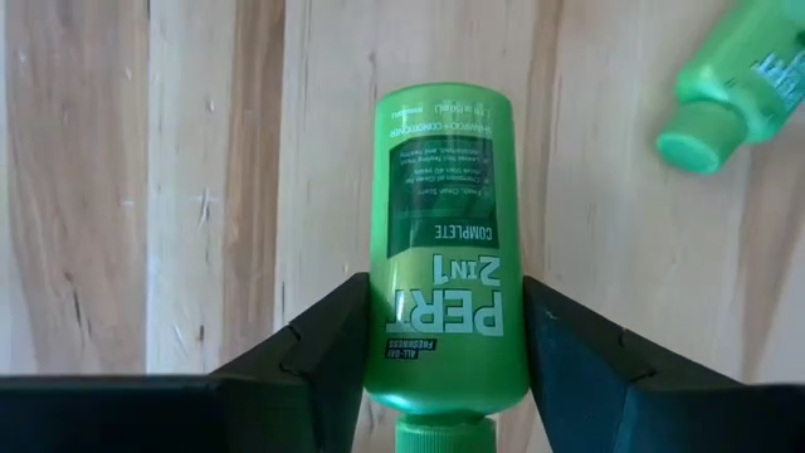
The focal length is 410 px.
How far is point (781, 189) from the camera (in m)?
0.163
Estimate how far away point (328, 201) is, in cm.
14.6
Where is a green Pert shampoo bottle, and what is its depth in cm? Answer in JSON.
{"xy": [445, 366], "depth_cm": 8.2}
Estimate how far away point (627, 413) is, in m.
0.059
